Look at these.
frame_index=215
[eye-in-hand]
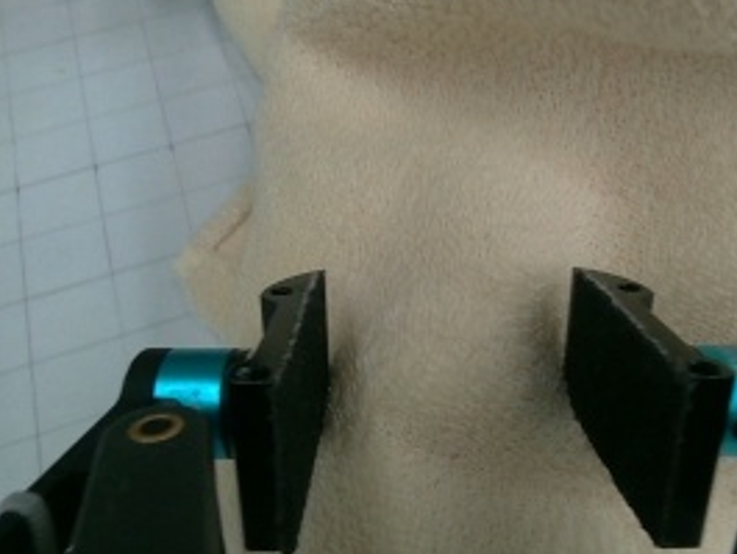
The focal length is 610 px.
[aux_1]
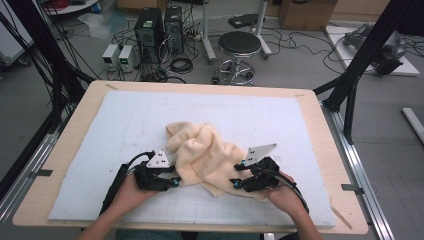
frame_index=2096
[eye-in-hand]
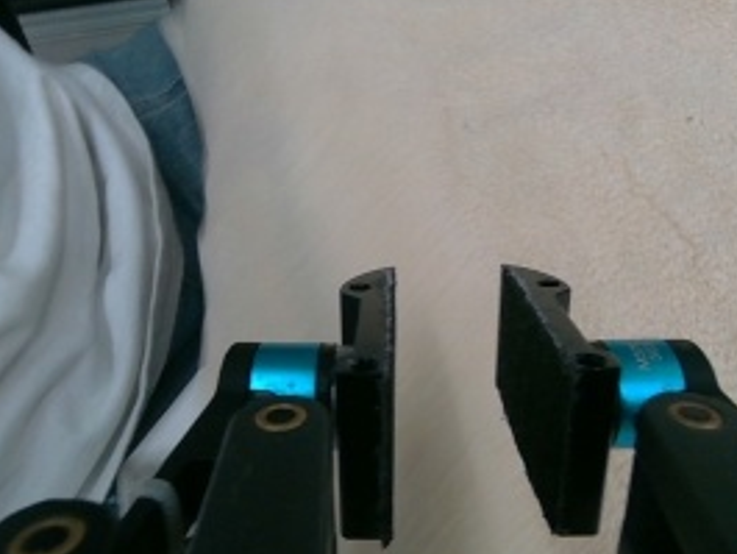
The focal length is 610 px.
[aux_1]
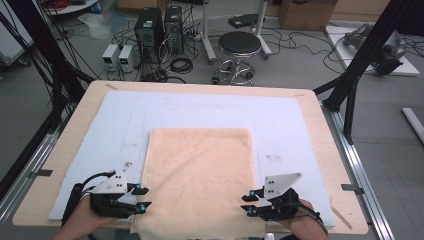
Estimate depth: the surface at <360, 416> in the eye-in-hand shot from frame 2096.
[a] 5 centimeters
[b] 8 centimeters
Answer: b
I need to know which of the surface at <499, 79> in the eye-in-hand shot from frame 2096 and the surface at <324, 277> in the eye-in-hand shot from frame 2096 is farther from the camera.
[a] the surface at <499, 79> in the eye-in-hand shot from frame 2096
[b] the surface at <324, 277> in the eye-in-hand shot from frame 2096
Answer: a
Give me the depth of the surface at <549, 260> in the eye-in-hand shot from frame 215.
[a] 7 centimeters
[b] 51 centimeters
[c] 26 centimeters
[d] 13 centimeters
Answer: d
